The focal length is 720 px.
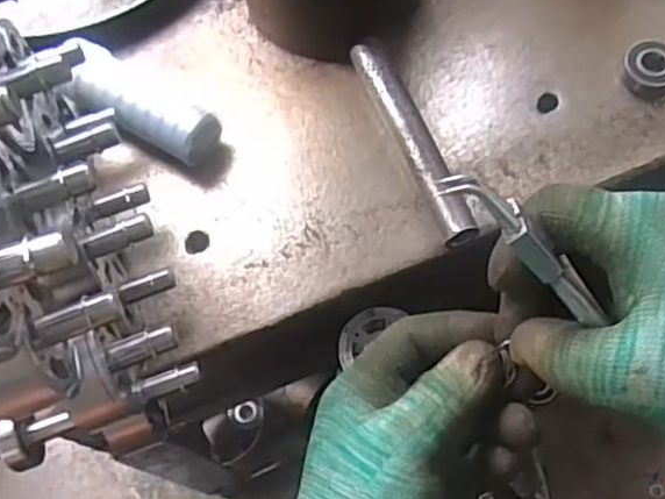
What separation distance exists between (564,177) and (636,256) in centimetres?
16.8

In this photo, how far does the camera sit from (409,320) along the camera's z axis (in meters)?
0.335

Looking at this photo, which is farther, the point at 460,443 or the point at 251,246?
the point at 251,246

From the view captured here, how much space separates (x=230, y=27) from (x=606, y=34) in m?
0.239

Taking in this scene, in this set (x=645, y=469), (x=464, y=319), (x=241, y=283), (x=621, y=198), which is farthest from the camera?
(x=645, y=469)

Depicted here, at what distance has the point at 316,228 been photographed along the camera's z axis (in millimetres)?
414

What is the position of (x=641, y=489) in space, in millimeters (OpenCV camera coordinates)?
(330, 256, 745)

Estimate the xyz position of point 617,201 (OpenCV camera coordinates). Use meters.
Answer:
(0.107, -0.018, 0.266)

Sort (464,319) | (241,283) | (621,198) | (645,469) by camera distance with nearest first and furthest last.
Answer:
(621,198), (464,319), (241,283), (645,469)

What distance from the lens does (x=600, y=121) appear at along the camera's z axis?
428mm

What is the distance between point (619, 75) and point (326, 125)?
182 millimetres

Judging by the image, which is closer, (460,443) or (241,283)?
(460,443)

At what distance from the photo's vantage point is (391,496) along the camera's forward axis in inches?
10.78

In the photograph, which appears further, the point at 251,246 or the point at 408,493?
the point at 251,246

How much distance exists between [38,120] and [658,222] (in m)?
0.270

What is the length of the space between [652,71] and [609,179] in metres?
0.075

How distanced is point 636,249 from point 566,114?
0.647ft

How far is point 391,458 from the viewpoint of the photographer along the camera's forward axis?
0.913 feet

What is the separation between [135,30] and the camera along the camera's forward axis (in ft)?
1.558

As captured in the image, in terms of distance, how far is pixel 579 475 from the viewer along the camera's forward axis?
745 millimetres

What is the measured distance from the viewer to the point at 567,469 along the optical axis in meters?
0.746

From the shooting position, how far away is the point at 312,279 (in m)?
0.402

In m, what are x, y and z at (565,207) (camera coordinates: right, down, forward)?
(0.088, -0.016, 0.270)
